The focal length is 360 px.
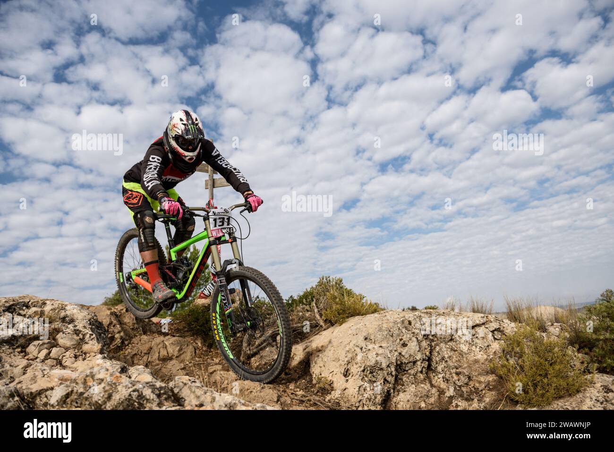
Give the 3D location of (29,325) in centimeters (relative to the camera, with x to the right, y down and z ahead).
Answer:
(-432, 155, 557)

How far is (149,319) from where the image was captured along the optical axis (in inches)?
309

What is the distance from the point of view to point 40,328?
557 centimetres

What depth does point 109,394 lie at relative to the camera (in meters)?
3.31

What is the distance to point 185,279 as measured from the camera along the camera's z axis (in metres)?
6.39

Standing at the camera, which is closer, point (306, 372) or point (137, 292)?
point (306, 372)

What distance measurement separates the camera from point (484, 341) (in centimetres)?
566

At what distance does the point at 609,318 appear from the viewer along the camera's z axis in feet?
19.4

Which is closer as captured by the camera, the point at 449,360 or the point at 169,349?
the point at 449,360

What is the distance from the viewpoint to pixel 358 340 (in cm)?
561

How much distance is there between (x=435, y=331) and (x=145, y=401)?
4.43 meters

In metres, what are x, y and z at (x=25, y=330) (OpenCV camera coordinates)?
(-4.28, 1.59, 5.44)

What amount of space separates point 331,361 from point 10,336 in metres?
4.75

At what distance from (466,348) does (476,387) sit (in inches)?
25.1

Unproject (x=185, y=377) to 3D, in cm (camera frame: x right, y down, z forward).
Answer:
(-125, 157, 370)

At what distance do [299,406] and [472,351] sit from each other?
286cm

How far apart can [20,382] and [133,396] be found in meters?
1.51

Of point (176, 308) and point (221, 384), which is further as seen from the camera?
point (176, 308)

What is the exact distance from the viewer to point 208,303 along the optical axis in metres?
8.40

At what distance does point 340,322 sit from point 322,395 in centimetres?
160

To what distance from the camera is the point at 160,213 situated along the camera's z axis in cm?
633
